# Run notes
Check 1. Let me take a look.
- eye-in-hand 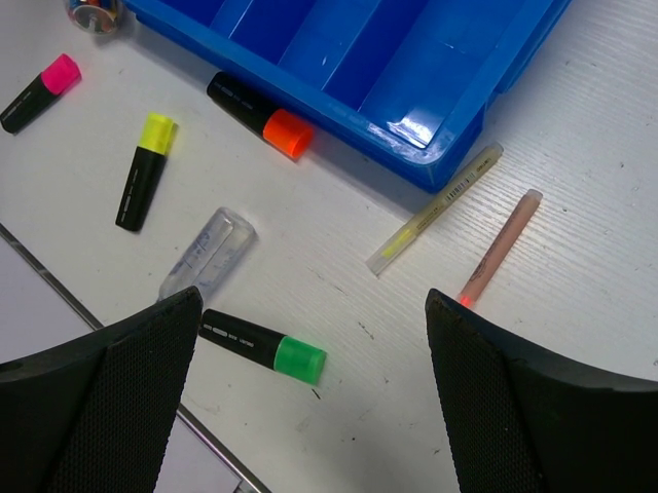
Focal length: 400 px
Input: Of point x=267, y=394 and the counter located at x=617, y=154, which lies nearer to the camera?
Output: The counter located at x=617, y=154.
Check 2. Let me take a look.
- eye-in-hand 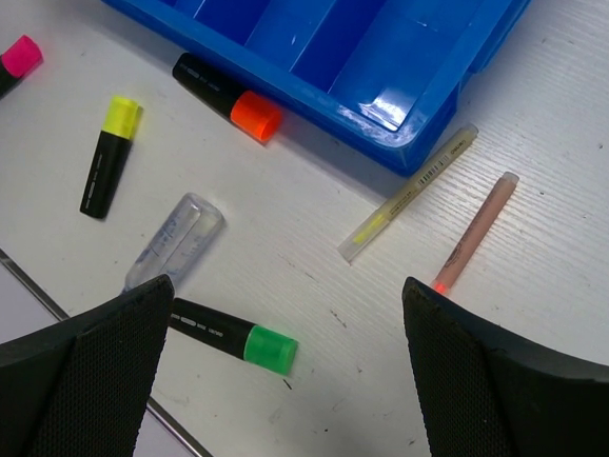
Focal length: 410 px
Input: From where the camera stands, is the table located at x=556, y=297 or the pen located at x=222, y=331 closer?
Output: The table.
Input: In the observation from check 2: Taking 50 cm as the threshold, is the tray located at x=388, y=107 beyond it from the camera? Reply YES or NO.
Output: NO.
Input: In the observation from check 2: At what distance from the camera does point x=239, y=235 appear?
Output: Around 31.6 cm.
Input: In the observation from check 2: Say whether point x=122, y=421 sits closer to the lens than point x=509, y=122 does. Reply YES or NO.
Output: YES.
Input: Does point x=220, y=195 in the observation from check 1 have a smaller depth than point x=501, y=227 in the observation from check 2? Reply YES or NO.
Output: NO.
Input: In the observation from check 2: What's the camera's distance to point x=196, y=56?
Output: Around 33.6 cm.
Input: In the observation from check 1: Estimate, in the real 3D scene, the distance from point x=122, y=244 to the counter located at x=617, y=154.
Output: Around 39.0 cm.
